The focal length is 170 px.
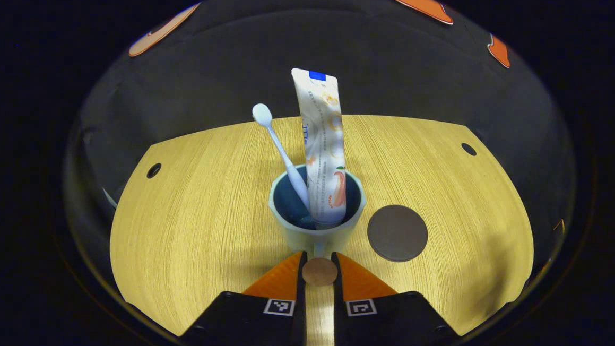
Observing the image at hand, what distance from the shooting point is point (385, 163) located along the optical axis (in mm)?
313

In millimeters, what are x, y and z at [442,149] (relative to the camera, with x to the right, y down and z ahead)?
(347, -78, 335)

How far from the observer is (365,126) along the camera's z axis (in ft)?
1.315

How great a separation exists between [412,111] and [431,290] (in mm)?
510

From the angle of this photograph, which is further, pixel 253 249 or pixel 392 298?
pixel 253 249

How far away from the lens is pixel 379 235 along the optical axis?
0.218m

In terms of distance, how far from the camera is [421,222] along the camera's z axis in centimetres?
22.2

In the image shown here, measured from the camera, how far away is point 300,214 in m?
0.219

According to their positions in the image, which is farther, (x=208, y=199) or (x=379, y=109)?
(x=379, y=109)

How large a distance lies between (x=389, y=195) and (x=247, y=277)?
10.67 inches

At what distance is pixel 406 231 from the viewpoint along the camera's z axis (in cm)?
21.5

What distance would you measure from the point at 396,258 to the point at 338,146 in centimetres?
20.2

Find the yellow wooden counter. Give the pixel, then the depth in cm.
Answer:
(191, 211), 26.1 cm

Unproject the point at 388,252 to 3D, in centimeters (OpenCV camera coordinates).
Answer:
(11.6, 12.9, 19.8)

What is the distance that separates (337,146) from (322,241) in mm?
90

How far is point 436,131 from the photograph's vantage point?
389mm

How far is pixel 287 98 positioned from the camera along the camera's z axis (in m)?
0.379

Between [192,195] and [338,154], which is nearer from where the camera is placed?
[338,154]

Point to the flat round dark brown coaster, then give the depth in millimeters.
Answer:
(397,233), 216 millimeters
